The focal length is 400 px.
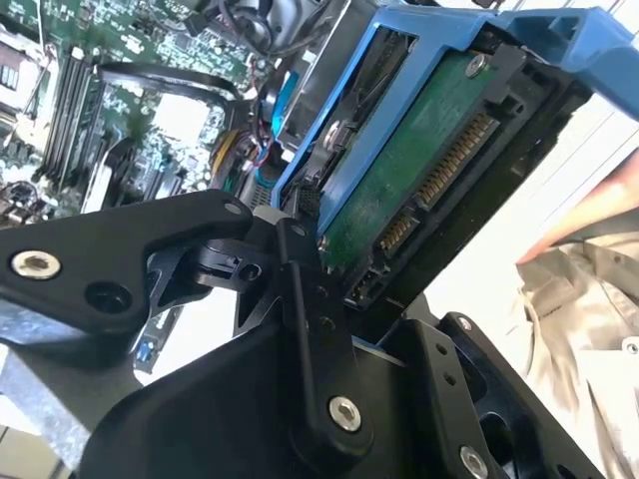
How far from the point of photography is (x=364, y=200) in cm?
12.0

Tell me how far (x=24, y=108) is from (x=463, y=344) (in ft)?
1.515

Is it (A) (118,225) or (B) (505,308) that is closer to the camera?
(A) (118,225)

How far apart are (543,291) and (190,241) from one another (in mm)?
725

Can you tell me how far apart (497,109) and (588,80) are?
1.7 cm

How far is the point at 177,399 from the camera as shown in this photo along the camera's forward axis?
0.060 metres

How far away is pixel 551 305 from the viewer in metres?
0.642

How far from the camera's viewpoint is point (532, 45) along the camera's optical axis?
86mm

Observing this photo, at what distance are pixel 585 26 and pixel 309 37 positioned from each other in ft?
0.729

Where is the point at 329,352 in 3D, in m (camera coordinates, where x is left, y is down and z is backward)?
(-0.002, 0.022, -0.074)

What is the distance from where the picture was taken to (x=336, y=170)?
0.486 ft

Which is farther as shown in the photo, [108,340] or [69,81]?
[69,81]

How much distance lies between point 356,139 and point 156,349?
37.6cm

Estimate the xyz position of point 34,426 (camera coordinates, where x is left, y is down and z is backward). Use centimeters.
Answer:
(4.4, 2.9, -6.1)

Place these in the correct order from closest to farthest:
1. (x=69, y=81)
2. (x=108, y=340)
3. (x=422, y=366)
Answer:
(x=108, y=340), (x=422, y=366), (x=69, y=81)

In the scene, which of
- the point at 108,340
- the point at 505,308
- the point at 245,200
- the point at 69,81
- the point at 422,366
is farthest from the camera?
the point at 505,308

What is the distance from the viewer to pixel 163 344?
0.440 meters

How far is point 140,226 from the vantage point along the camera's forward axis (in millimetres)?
83

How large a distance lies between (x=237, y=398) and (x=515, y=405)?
0.068 metres

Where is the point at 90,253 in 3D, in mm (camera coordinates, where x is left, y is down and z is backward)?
(41, 3, -70)

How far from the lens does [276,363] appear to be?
7.6 centimetres

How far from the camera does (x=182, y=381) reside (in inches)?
2.50
